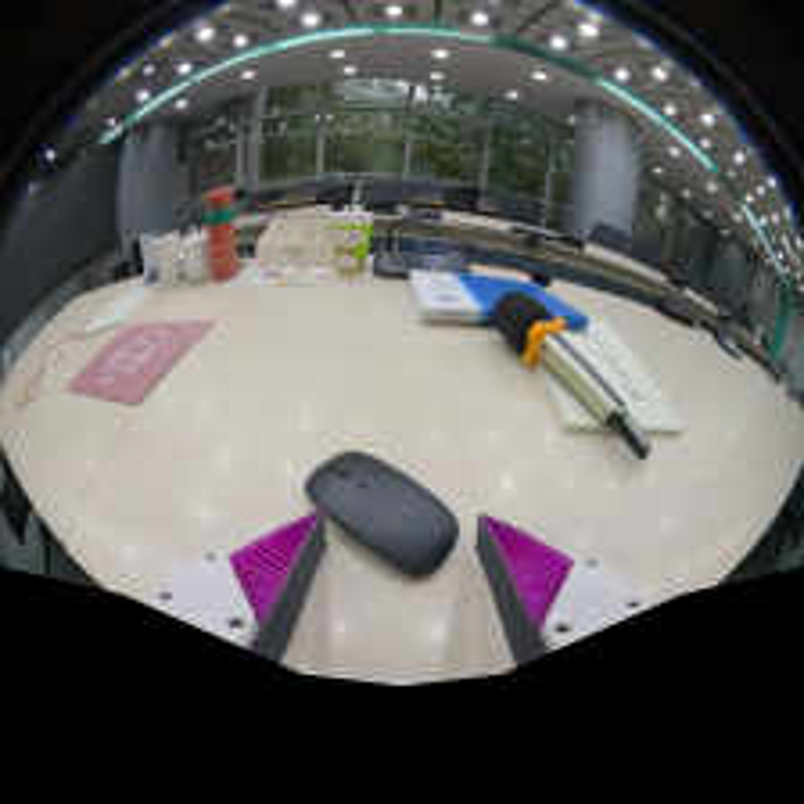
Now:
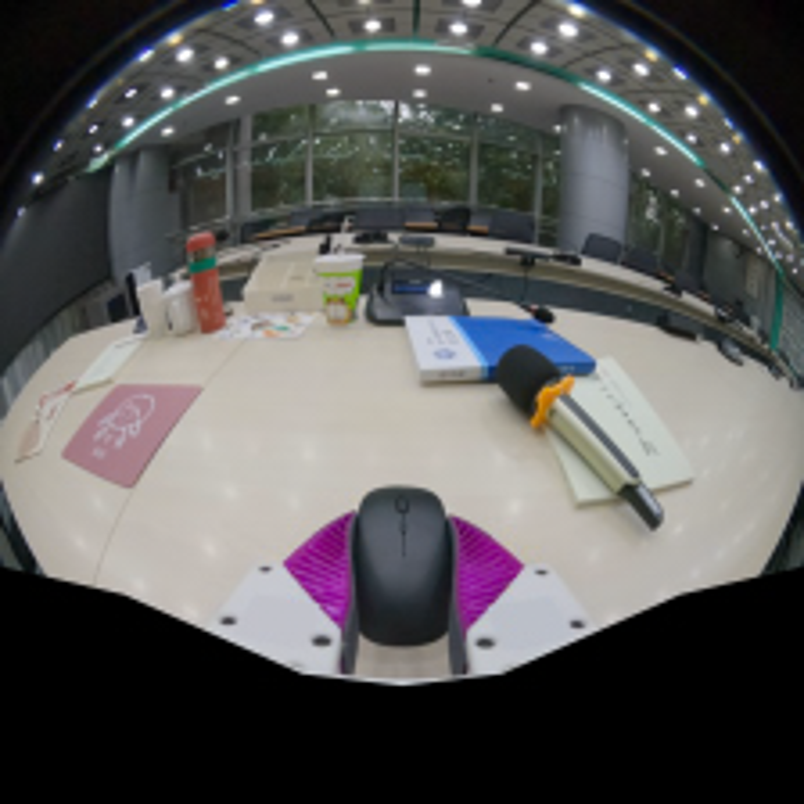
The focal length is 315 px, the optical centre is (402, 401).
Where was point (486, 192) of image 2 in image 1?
[497, 175]
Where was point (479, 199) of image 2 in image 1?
[489, 181]
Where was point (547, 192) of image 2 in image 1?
[558, 180]
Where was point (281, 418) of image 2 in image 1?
[290, 343]
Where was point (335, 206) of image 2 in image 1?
[345, 179]
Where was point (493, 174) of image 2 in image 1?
[505, 159]
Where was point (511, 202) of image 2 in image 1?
[521, 188]
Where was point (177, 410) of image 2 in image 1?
[190, 340]
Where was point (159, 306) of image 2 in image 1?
[174, 257]
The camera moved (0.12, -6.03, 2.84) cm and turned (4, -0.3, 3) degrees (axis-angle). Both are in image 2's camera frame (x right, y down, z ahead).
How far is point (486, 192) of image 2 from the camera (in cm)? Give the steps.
In image 1: (497, 175)
Lens distortion: too large to triangulate
Depth by eye ≈ 444.1 cm
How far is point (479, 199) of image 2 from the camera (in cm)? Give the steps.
In image 1: (489, 181)
Lens distortion: too large to triangulate
Depth by eye ≈ 452.0 cm
